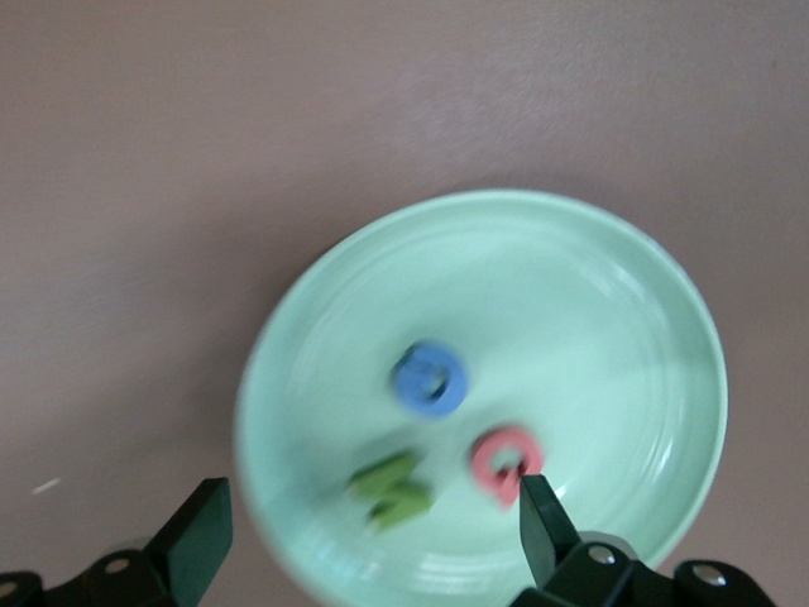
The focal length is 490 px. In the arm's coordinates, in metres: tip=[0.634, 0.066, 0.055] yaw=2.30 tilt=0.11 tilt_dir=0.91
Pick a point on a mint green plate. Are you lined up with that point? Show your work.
Mint green plate: at (579, 329)
Going straight down, the gripper lands at: (379, 412)
Error right in the picture ≈ 0.086 m
Error up in the picture ≈ 0.037 m
Picture right, in the arm's axes = (cos(yaw), sin(yaw)) = (cos(2.30), sin(2.30)) = (-0.666, 0.746)
Picture up, in the arm's axes = (-sin(yaw), cos(yaw)) = (-0.746, -0.666)
Move = error right × picture right + error up × picture up = 0.086 × (-0.666, 0.746) + 0.037 × (-0.746, -0.666) = (-0.085, 0.040) m
New position = tip + move = (0.634, 0.066) + (-0.085, 0.040) = (0.549, 0.106) m
Length of the move = √((-0.085)² + 0.040²) = 0.094 m
Lined up (within 0.02 m)? 0.094 ≥ 0.02, so no
